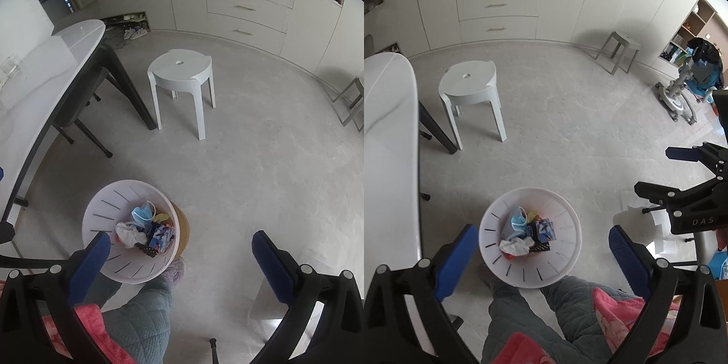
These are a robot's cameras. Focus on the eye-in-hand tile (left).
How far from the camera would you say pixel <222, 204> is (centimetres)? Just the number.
88.2
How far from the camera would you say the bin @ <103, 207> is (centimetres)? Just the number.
44.2
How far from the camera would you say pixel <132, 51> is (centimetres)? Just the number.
143.1
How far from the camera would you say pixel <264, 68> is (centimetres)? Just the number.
116.7
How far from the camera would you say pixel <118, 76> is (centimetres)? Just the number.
60.5
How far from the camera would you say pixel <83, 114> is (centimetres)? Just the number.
120.2
